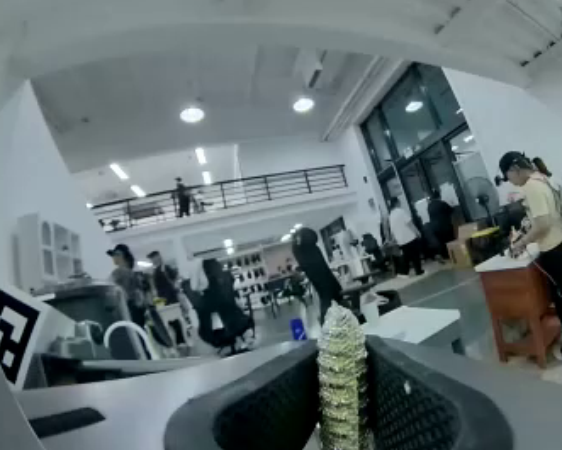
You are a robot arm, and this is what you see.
- The point at 459,177 is it farther from camera than the scrubber seen at 342,403? Write 1 for yes and 0 for no.
= 1
- Compute the depth of the point at 236,155 in camera coordinates. In centimetres, please. Leave out the unit.
= 621
- What's the camera's distance to the point at 544,206, in centimetres? Leave out the unit.
= 96
- For this image, is the camera closer to the point at 542,129 or not, when compared with the point at 459,131? Write 1 for yes and 0 for no.
= 1
- what depth is the point at 391,65 at
In centimetres, please. Leave out the unit.
= 435
